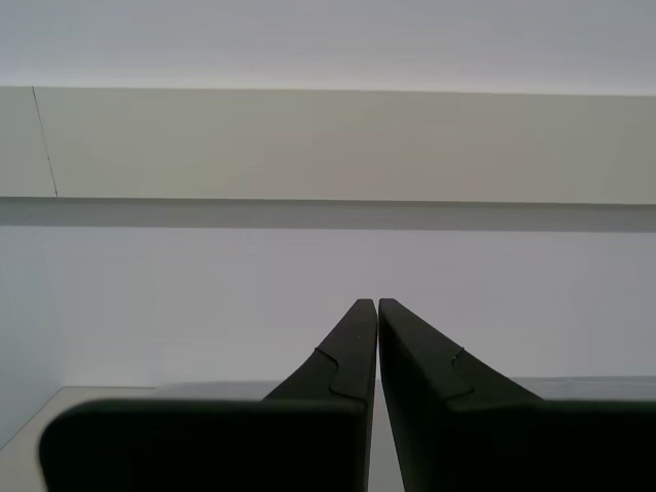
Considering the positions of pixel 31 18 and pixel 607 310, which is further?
pixel 607 310

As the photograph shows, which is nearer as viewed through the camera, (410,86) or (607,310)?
(410,86)

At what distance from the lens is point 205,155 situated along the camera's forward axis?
47.7cm

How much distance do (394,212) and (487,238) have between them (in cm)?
13.7

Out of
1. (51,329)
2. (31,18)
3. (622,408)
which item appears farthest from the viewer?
(51,329)

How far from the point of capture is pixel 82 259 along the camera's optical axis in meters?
0.561

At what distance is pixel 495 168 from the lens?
0.485m

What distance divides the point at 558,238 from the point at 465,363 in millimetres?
573

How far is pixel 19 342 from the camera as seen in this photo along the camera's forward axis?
1.976 feet

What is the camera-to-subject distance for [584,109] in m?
0.462

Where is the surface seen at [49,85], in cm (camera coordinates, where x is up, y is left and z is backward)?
(18.6, 32.3, -45.0)

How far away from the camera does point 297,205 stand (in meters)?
0.541

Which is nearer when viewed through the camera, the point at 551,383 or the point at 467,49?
the point at 467,49

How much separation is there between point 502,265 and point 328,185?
28.0cm

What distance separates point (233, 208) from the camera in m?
0.540

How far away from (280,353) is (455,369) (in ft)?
1.887

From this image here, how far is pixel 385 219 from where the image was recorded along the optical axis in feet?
1.804

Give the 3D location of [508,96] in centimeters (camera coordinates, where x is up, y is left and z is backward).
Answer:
(17.5, -19.7, -45.6)

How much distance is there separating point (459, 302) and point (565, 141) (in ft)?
0.833

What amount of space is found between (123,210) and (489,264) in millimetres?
511

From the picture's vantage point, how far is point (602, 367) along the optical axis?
2.067 feet

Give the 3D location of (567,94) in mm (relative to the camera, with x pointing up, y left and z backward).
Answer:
(177, -264, -456)

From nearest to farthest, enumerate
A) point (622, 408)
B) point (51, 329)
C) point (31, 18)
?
1. point (622, 408)
2. point (31, 18)
3. point (51, 329)
